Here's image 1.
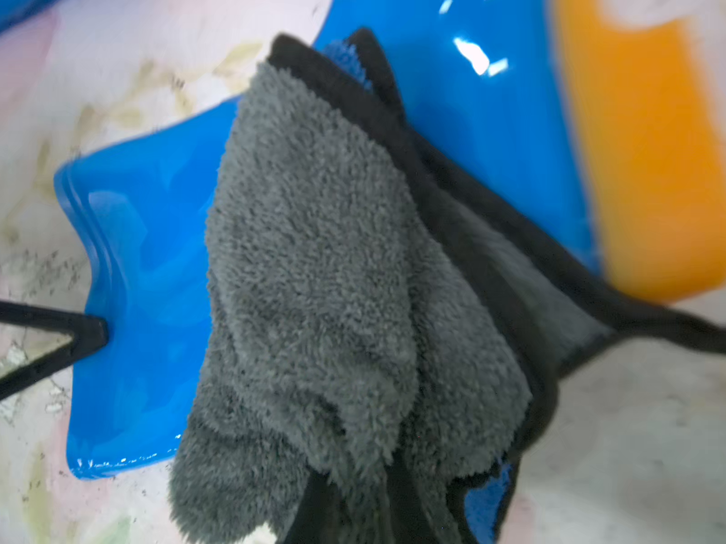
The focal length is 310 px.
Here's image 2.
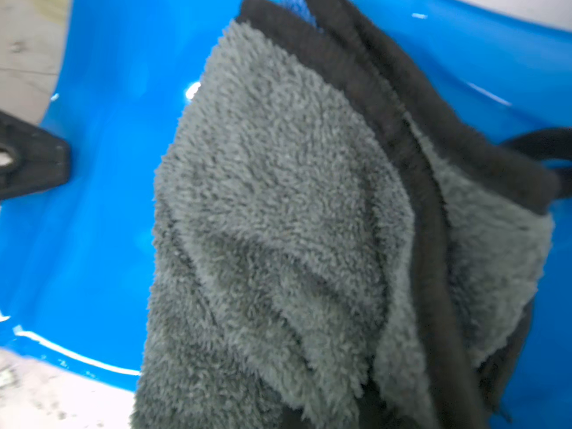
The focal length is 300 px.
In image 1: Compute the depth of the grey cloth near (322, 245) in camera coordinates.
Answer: 8.2 centimeters
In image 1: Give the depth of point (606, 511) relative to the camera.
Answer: 12.2 centimeters
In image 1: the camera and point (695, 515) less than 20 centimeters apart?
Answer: yes
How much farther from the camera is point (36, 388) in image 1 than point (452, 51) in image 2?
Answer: 8.8 centimeters
